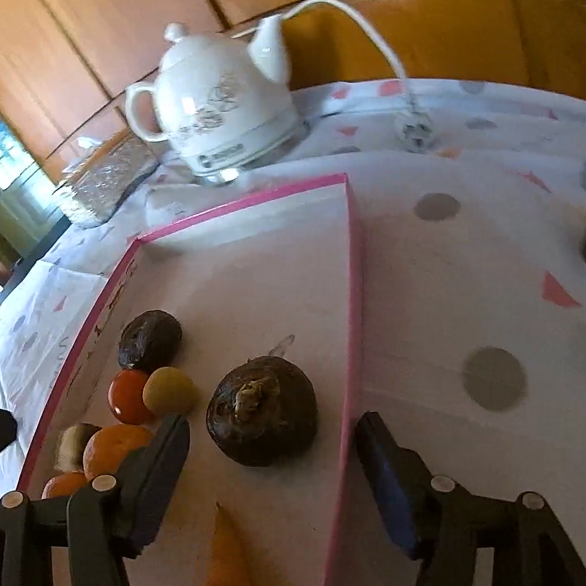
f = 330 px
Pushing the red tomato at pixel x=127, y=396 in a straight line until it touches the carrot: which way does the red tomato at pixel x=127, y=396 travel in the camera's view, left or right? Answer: right
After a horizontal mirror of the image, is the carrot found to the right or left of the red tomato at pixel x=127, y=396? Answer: left
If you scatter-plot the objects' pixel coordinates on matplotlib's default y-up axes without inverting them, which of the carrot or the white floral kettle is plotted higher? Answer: the carrot
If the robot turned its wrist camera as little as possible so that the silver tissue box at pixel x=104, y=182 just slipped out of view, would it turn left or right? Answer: right
